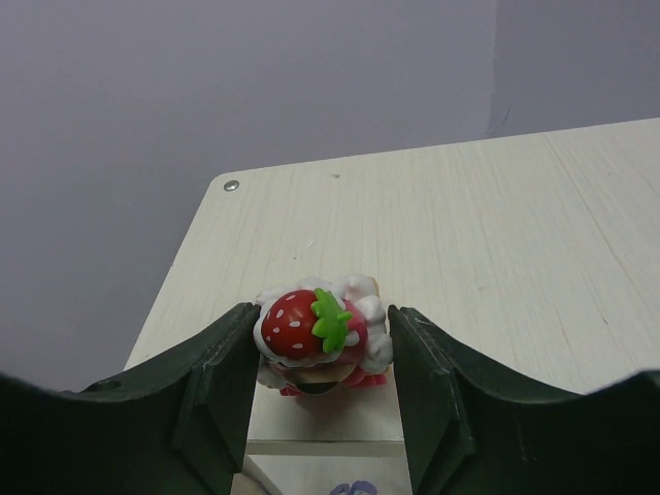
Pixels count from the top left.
Give the depth of pixel 517,195 relative to the camera. In centimeters, please. Reply in plain English.
It's about 22.7 centimeters away.
In this picture, how far from the camera is the red strawberry-topped bear at 309,321 in centimeters? Reply in plain English.
Its depth is about 11.1 centimeters.
Tell me how much more distant pixel 592,216 is than pixel 183,393. In centimeters, please. Reply in plain English.
13.7 centimeters behind.
